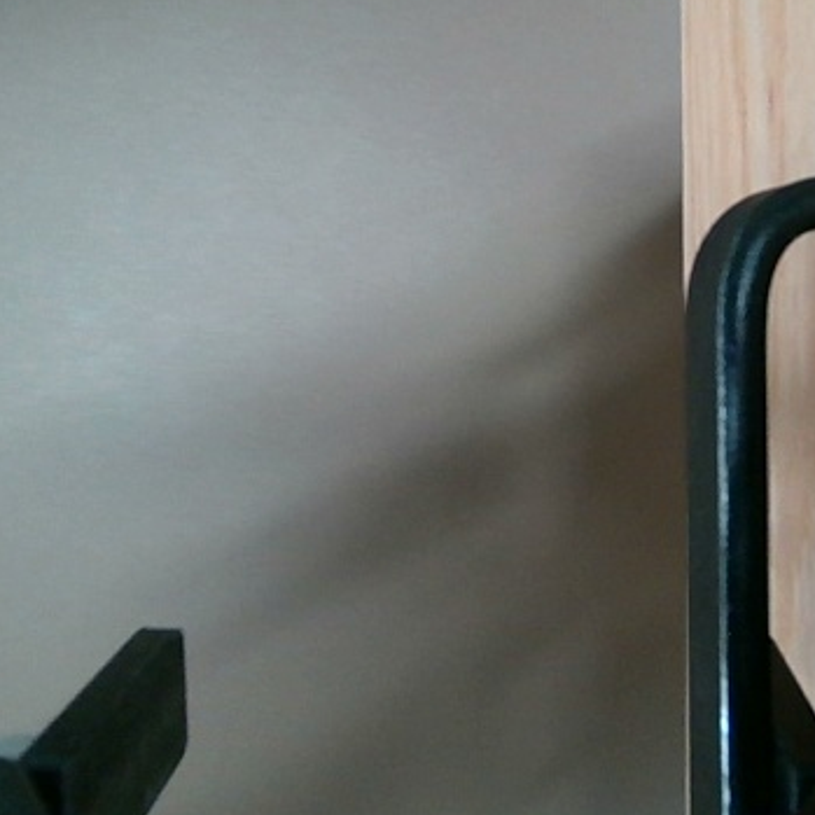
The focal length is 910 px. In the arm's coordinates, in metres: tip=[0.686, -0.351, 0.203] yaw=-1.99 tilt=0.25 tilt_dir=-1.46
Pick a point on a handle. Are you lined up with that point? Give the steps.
Handle: pixel (732, 512)
Where the gripper would land: (372, 429)
Gap right in the picture ≈ 0.029 m
Gap up in the picture ≈ 0.028 m, ignoring height (the point only appears below the landing spot because of the viewpoint)
Picture right, in the arm's axes = (cos(yaw), sin(yaw)) = (cos(-1.99), sin(-1.99)) = (-0.407, -0.913)
Picture up, in the arm's axes = (-sin(yaw), cos(yaw)) = (0.913, -0.407)
Move = gap right * picture right + gap up * picture up = 0.029 * (-0.407, -0.913) + 0.028 * (0.913, -0.407) = (0.014, -0.038) m
New position = tip + move = (0.686, -0.351) + (0.014, -0.038) = (0.700, -0.389) m
Length of the move = sqrt(0.014^2 + (-0.038)^2) = 0.040 m
Lined up (within 0.02 m)? 0.040 >= 0.02, so no
